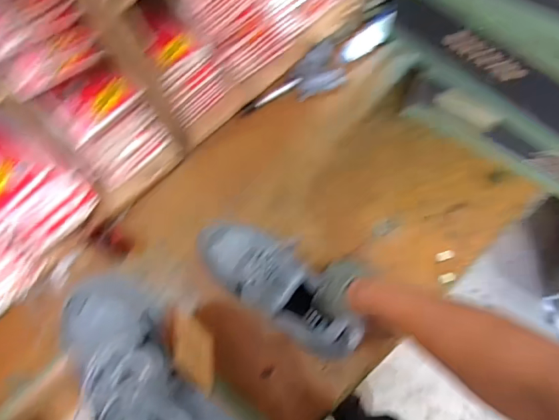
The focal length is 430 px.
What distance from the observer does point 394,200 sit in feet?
2.615

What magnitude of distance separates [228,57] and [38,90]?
343mm

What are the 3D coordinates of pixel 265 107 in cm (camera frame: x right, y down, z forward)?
(-2.9, -20.4, 85.3)

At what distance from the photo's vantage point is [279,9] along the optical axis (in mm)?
841

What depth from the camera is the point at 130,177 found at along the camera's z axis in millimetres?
788

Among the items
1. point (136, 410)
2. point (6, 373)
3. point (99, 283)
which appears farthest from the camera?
point (6, 373)

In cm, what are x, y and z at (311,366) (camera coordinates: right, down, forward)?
(5.1, 24.8, 67.9)

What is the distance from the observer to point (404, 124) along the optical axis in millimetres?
856

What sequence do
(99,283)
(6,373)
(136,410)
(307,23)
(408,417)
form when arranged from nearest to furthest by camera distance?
(136,410), (99,283), (6,373), (307,23), (408,417)

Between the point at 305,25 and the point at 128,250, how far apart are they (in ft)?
1.825

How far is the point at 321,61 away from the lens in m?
0.863

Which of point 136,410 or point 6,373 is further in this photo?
point 6,373

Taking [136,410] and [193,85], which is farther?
[193,85]

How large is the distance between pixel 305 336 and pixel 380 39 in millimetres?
597

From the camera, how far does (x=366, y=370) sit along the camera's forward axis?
0.665 meters

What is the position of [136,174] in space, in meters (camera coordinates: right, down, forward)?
(-0.265, -0.065, 0.792)

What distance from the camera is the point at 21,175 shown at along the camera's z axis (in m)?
0.679

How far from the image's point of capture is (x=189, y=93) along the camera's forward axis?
30.99 inches

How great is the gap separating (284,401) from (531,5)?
0.649 m

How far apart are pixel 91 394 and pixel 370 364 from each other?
0.414 m

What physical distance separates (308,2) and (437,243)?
534 mm

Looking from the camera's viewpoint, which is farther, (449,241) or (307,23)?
(307,23)

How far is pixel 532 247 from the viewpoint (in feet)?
5.088
